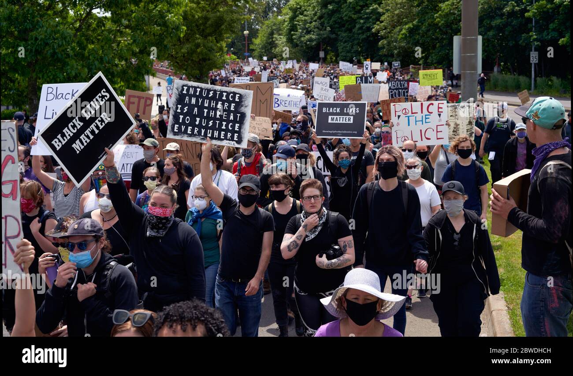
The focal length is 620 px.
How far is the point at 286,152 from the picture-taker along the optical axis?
7.75m

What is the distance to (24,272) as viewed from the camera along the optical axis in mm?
3748

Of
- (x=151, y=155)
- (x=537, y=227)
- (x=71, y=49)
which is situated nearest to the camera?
(x=537, y=227)

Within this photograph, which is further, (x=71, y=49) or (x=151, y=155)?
(x=71, y=49)

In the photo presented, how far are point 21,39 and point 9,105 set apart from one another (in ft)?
12.3

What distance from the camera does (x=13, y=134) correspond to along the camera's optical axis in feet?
12.5

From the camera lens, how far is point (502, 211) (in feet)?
13.7

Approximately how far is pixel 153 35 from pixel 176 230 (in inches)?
574

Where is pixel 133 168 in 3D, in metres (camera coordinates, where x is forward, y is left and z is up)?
(8.40, 2.09, 0.26)

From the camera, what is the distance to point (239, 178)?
335 inches

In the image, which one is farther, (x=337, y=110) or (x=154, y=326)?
(x=337, y=110)

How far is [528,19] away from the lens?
43469 millimetres

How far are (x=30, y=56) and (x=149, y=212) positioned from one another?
42.3 ft

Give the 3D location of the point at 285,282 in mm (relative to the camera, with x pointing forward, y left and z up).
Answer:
(6387, 7, -980)

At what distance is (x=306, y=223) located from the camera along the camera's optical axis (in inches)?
215

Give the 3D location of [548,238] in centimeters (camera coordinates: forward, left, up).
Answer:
(395, -168, -33)

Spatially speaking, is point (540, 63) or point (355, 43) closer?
point (540, 63)

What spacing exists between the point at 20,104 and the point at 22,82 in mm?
930

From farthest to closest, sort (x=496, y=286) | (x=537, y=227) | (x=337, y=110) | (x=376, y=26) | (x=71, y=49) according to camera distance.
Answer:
(x=376, y=26) → (x=71, y=49) → (x=337, y=110) → (x=496, y=286) → (x=537, y=227)

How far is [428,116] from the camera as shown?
9.73 metres

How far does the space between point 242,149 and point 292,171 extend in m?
1.20

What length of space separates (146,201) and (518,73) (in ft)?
154

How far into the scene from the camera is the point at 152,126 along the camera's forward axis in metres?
18.0
